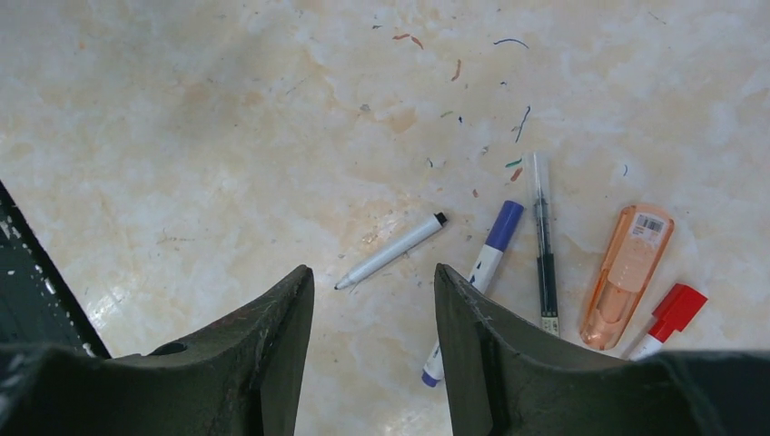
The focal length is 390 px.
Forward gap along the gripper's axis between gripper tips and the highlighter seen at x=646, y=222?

about 5.8 centimetres

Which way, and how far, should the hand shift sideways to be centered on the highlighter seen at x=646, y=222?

right by 14.9 centimetres

